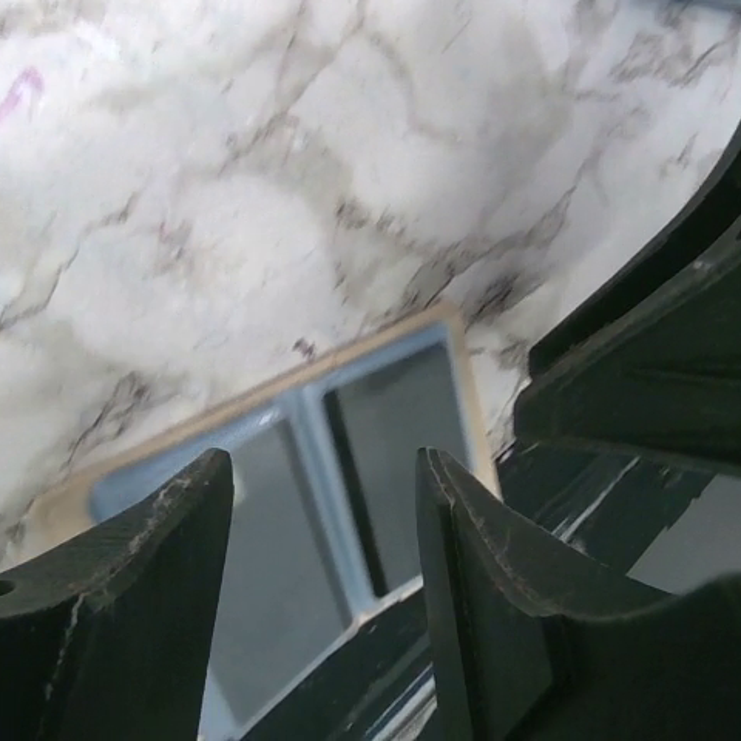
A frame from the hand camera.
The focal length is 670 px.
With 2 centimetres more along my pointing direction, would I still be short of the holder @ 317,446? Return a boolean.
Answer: True
